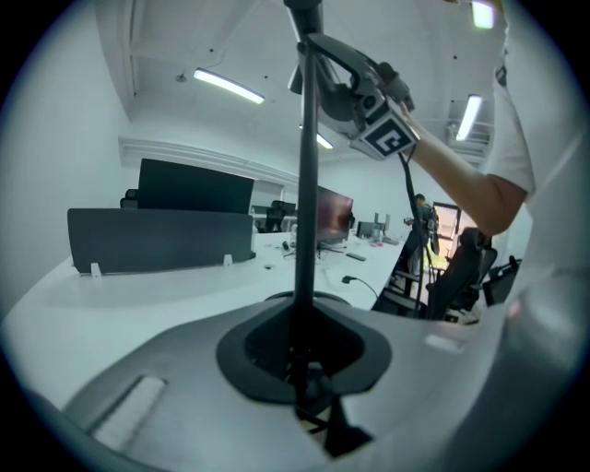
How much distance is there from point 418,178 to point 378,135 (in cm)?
453.8

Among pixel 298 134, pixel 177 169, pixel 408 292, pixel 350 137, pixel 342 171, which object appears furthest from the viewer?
pixel 342 171

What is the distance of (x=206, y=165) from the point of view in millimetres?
2956

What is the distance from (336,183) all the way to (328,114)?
5098 mm

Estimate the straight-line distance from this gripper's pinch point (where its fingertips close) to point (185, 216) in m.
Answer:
0.613

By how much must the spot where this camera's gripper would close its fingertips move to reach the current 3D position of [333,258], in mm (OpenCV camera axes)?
(256, 122, 880)

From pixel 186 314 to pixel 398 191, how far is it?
4.689 metres

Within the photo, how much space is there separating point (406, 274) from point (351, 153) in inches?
177.49

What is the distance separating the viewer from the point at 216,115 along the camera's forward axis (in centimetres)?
264.3

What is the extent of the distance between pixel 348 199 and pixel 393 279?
1816 mm

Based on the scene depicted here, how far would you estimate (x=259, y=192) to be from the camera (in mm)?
4352

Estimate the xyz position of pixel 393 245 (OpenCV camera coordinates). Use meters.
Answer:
(1.401, 0.162, 1.794)

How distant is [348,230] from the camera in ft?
4.427

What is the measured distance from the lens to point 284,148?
4.347 m

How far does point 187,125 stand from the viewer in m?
2.309

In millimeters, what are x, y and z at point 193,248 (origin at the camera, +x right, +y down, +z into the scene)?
(-463, 62, 534)

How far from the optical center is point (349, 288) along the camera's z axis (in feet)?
1.934

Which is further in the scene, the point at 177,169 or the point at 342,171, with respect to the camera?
the point at 342,171

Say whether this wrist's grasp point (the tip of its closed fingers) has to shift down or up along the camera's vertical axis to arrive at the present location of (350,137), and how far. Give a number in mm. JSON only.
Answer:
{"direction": "up", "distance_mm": 192}

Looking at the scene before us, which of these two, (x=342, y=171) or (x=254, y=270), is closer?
(x=254, y=270)

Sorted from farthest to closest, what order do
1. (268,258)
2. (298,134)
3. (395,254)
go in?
(298,134) → (395,254) → (268,258)

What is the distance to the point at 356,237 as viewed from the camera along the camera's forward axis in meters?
2.078

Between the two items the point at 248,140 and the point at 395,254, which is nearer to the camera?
the point at 395,254

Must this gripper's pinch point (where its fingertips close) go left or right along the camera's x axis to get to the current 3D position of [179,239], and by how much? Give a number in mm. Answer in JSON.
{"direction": "left", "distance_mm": 504}

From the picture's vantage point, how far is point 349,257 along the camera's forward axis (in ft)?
3.454

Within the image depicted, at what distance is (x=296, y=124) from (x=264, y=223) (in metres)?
3.148

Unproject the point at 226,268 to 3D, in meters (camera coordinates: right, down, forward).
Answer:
(-0.347, 0.167, 0.628)
